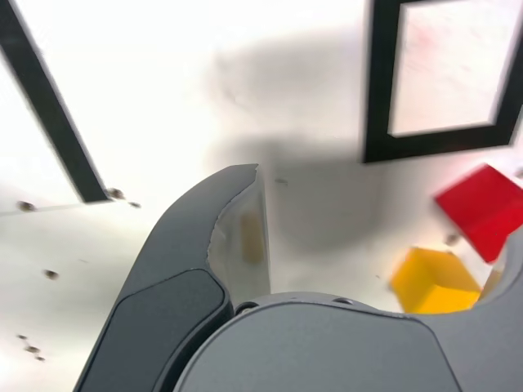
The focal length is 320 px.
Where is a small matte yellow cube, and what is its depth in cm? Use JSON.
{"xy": [431, 282], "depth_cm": 22.1}
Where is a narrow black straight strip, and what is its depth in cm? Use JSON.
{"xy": [22, 59], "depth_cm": 16.6}
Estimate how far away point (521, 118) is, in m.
0.19
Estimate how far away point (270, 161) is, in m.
0.20
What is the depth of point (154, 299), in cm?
7.1
